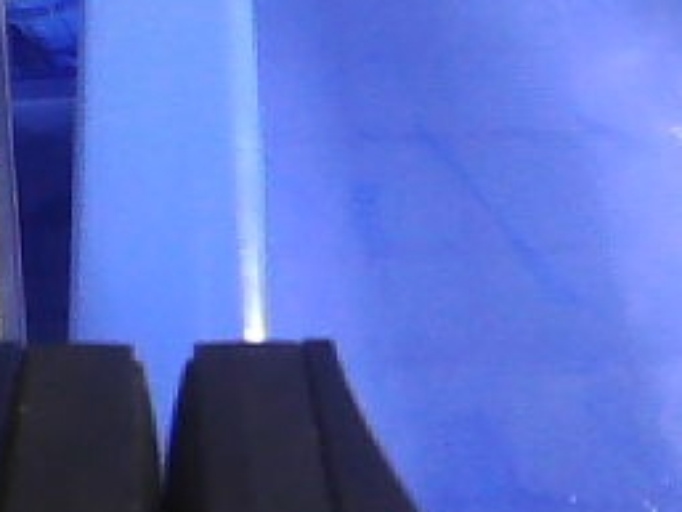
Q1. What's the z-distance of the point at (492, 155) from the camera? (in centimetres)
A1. about 35.0 cm

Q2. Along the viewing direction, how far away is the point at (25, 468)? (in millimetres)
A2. about 91 mm

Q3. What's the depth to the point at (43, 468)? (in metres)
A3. about 0.092 m

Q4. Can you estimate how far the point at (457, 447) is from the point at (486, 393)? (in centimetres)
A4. about 1.5 cm

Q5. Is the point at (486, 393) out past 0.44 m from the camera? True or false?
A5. false

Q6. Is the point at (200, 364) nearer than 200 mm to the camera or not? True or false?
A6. true

